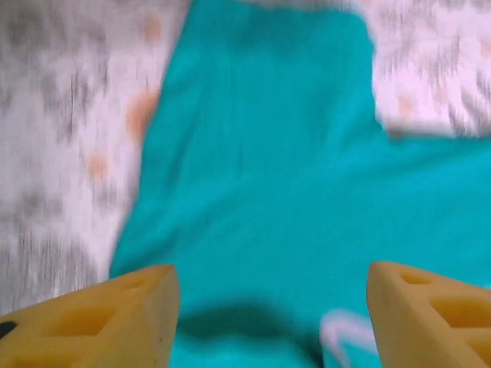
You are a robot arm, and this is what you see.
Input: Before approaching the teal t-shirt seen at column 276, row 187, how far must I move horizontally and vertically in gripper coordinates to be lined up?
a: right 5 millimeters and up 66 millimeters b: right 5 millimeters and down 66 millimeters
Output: b
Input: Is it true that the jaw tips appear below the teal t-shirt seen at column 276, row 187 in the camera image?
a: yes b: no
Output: a
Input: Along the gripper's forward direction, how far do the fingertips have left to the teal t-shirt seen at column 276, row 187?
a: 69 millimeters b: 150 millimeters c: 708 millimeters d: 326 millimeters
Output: b
